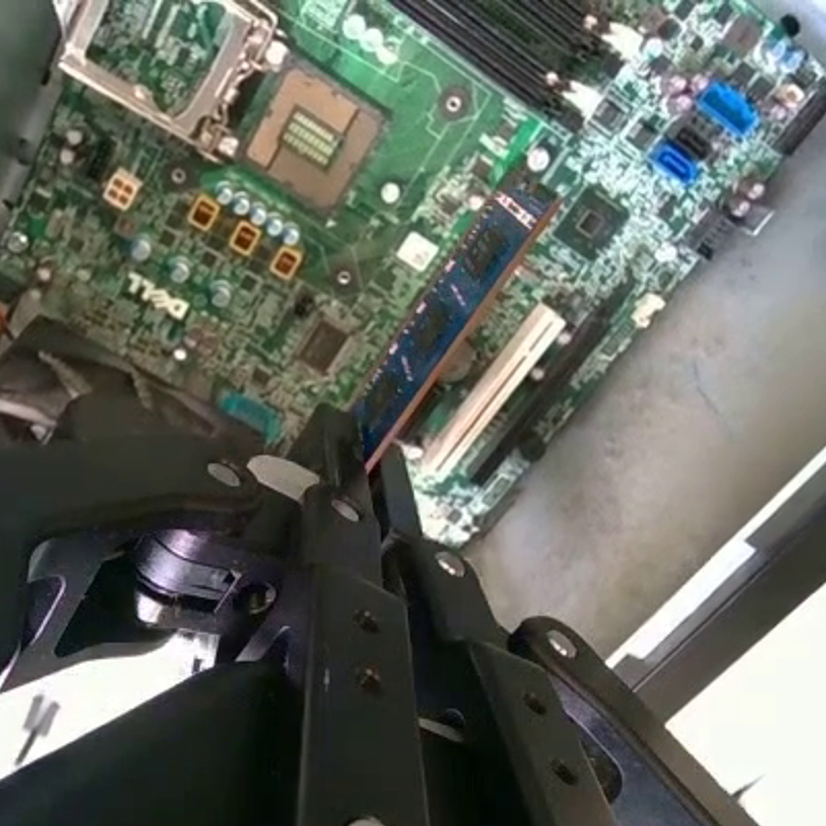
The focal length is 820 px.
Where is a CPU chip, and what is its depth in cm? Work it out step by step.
Location: (312, 143)
Endpoints: (282, 185), (343, 87)
Apparent size = √((343 - 282)² + (185 - 87)²) = 115 px
Physical size ≈ 4.1 cm
Distance = focal length · physical size / apparent size = 820 · 4.1 / 115 = 29.2 cm
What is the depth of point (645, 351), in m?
0.34
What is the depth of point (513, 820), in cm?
7.6
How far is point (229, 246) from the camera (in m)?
0.32
